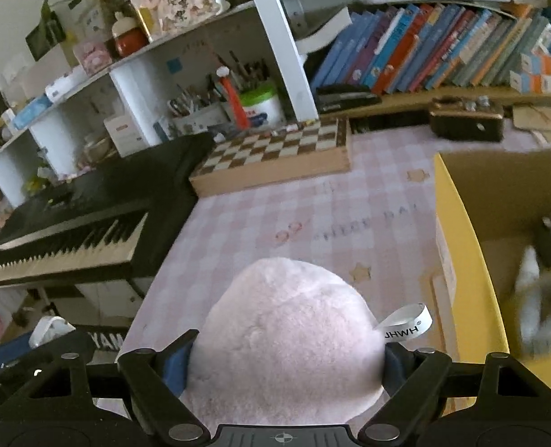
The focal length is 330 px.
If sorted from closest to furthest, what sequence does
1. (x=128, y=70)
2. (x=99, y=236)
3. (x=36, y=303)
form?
(x=99, y=236)
(x=128, y=70)
(x=36, y=303)

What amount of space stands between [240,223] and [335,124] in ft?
0.813

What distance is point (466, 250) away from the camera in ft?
0.672

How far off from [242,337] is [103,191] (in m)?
0.759

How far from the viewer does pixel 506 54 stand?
0.515 metres

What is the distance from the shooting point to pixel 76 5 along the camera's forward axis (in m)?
0.752

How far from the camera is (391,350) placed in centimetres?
9.9

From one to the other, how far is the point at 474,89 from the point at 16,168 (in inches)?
61.01

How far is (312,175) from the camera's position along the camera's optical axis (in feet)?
1.772

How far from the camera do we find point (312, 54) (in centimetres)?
64.2

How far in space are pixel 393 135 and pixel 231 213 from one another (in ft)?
1.075

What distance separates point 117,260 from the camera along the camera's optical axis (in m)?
0.532

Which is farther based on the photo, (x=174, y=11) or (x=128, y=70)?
(x=128, y=70)

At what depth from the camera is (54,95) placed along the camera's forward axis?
741 millimetres

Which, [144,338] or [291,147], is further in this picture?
[291,147]

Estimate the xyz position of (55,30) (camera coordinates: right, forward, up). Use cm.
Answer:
(-71.5, 78.3, 64.9)

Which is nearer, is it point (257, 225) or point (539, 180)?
point (539, 180)

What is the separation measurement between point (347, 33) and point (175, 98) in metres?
0.475

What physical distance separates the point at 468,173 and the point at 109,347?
3.789 feet

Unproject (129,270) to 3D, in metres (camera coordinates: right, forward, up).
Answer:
(-0.248, 0.526, -0.076)

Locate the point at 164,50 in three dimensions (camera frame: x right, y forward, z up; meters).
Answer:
(-0.326, 0.860, 0.516)

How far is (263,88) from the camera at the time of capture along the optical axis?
28.85 inches

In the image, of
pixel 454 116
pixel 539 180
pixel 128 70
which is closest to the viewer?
pixel 539 180
